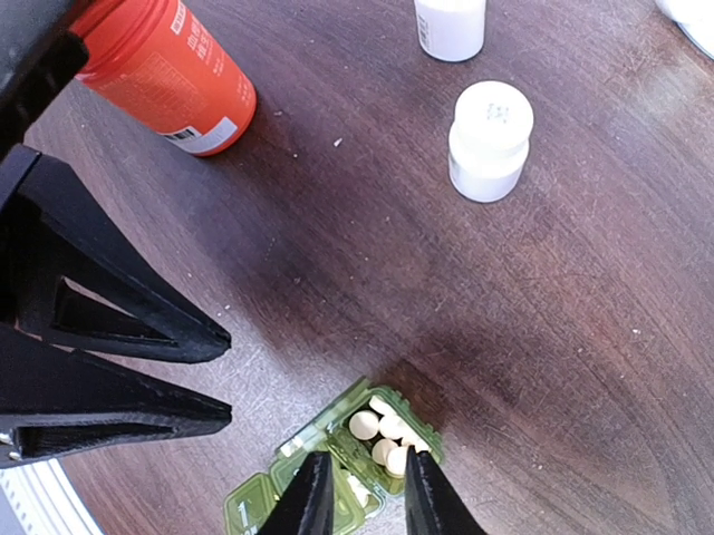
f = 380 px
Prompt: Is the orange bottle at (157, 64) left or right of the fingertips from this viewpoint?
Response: left

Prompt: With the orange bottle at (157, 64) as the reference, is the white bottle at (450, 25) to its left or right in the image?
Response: right

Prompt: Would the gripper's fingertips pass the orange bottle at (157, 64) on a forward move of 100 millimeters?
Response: yes

